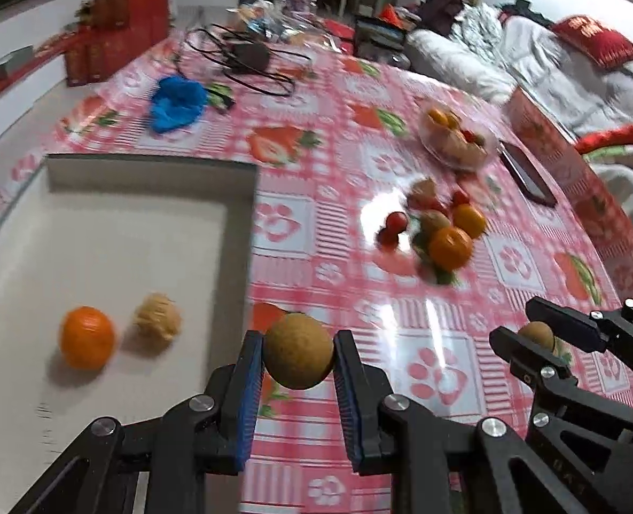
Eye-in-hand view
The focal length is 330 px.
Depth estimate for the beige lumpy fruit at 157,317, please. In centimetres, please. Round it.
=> About 16 centimetres.
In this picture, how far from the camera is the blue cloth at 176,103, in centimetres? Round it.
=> About 35 centimetres.
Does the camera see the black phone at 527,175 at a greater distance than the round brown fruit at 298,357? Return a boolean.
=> True
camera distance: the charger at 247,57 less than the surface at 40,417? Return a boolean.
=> False
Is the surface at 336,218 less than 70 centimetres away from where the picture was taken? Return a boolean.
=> True
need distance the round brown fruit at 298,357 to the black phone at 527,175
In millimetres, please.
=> About 500 millimetres.
